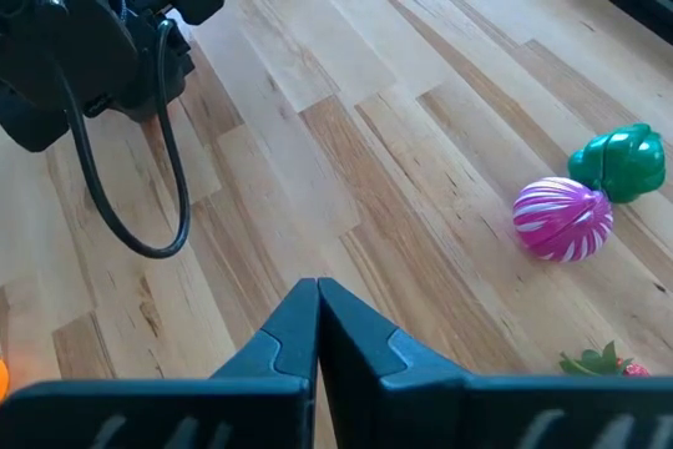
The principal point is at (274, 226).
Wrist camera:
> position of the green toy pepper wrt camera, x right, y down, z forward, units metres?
(0.214, -0.039, 0.251)
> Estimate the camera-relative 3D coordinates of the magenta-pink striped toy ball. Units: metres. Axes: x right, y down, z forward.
(0.173, -0.009, 0.245)
